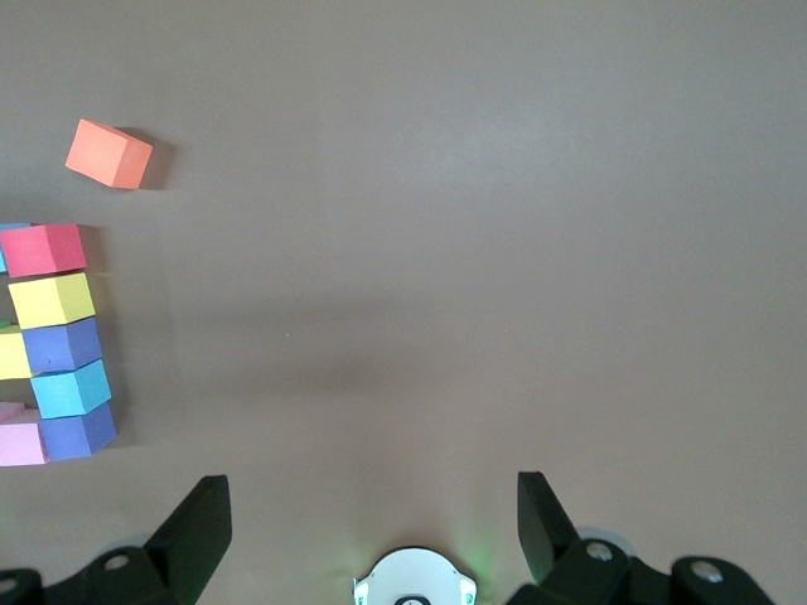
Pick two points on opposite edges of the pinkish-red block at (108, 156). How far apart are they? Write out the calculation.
Actual size ≈ 6.6 cm
Opposite edges: (100, 182), (117, 130)
Size in pixels = √((117 − 100)² + (182 − 130)²) = 55 px
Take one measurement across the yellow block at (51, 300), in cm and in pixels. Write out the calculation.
Actual size ≈ 6.0 cm
Opposite edges: (48, 279), (55, 325)
Size in pixels = √((55 − 48)² + (325 − 279)²) = 47 px
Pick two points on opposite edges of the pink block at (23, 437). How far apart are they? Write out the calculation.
Actual size ≈ 7.2 cm
Opposite edges: (23, 411), (23, 464)
Size in pixels = 464 − 411 = 53 px
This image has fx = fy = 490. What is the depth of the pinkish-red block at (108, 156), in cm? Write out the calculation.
Distance from the camera = focal length × actual size ÷ size in pixels = 490 × 6.6 ÷ 55 = 58.8 cm
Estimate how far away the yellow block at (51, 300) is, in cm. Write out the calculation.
Distance from the camera = focal length × actual size ÷ size in pixels = 490 × 6.0 ÷ 47 = 62.6 cm
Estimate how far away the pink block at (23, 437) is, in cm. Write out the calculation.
Distance from the camera = focal length × actual size ÷ size in pixels = 490 × 7.2 ÷ 53 = 66.6 cm
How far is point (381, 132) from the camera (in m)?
0.63
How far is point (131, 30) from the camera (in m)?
0.62
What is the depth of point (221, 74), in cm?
62.5
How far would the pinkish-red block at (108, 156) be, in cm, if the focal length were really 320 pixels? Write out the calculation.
Distance from the camera = focal length × actual size ÷ size in pixels = 320 × 6.6 ÷ 55 = 38.4 cm
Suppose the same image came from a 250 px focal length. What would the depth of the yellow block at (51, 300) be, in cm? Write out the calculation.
Distance from the camera = focal length × actual size ÷ size in pixels = 250 × 6.0 ÷ 47 = 31.9 cm
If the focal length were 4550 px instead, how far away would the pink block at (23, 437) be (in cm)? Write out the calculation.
Distance from the camera = focal length × actual size ÷ size in pixels = 4550 × 7.2 ÷ 53 = 618.1 cm
